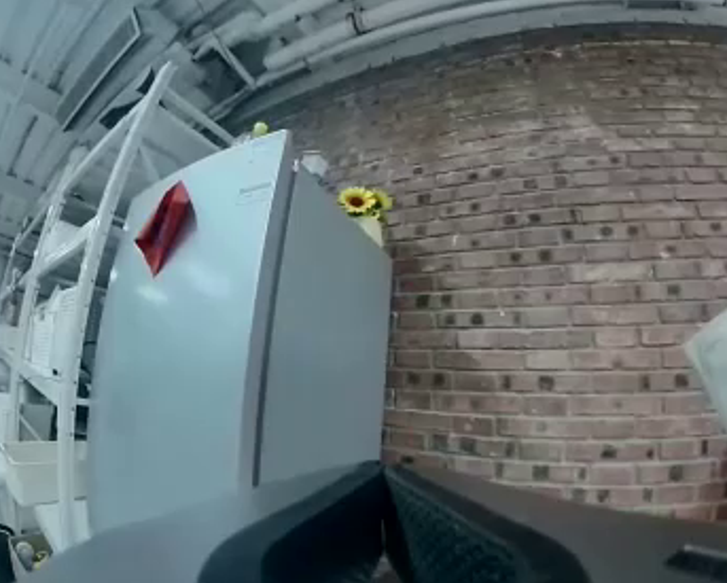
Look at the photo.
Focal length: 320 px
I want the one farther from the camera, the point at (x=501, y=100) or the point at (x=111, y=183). the point at (x=501, y=100)
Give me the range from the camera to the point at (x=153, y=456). 18.1 inches
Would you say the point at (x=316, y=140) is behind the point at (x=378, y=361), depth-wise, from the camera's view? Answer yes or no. yes
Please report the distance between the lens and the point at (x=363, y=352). 30.1 inches
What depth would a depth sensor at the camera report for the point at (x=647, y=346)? 25.9 inches
